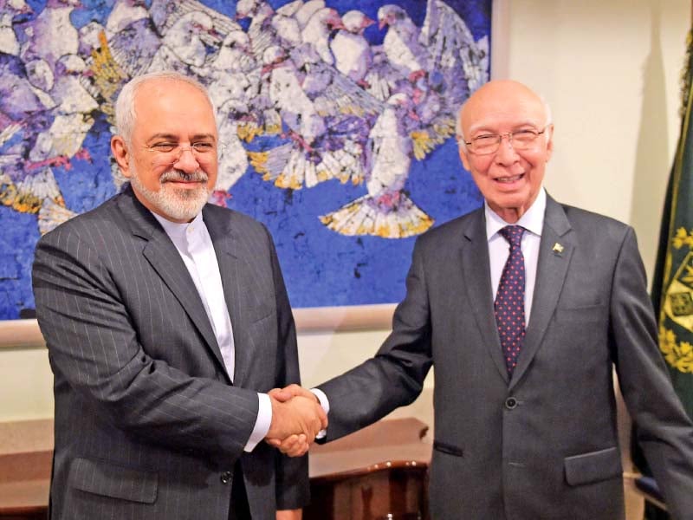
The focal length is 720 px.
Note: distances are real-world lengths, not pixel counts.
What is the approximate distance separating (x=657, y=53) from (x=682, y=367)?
1.27 meters

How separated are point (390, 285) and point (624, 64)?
130 cm

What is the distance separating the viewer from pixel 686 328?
264 cm

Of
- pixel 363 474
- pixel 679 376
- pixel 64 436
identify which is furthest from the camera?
pixel 679 376

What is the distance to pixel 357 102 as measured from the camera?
2.62 meters

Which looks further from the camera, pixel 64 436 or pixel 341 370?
pixel 341 370

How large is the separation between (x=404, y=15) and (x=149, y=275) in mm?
1492

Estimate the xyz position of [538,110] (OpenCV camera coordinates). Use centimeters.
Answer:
(50, -39, 190)

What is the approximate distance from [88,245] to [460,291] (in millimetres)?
928

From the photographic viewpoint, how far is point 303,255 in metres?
2.62

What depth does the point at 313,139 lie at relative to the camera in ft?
8.46

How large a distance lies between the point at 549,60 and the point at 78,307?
2.03m

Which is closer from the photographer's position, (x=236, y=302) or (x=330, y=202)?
(x=236, y=302)

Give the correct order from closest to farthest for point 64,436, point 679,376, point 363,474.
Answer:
point 64,436 → point 363,474 → point 679,376

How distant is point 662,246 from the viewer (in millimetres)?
2816

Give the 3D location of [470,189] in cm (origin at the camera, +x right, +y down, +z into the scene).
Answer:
(48, -27, 282)

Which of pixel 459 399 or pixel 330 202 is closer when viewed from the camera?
pixel 459 399

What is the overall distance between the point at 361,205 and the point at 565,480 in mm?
1268

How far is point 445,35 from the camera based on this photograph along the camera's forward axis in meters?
2.70

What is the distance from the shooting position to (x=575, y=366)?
5.81ft

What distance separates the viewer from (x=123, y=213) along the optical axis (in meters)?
1.78

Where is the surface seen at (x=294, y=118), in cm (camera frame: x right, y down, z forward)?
(-18, -50, 255)

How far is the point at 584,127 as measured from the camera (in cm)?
288
